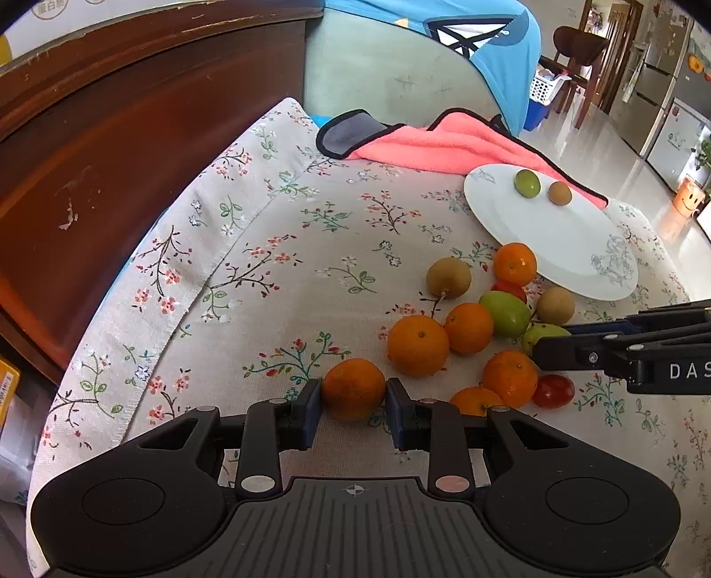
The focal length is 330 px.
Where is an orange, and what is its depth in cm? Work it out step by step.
Pixel: (353, 388)
Edge pixels: (353, 358), (353, 420)
Apparent size = 420 - 358 = 62 px
True size: about 2.8 cm
Distance = focal length * true size / apparent size = 330 * 2.8 / 62 = 14.9 cm
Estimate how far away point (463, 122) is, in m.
0.337
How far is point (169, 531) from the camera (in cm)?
4.2
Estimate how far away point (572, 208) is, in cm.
31.4
